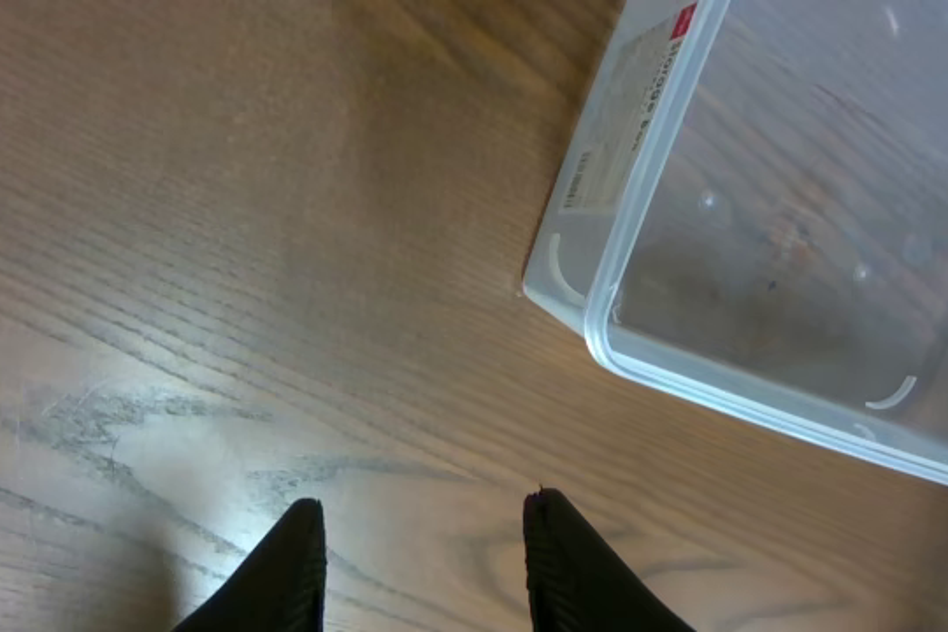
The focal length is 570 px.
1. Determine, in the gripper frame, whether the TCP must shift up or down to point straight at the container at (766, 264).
down
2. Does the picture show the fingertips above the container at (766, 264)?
no
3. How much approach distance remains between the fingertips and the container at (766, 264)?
about 23.3 cm
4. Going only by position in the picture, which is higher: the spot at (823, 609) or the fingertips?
the fingertips
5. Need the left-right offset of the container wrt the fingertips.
right by 18.1 cm
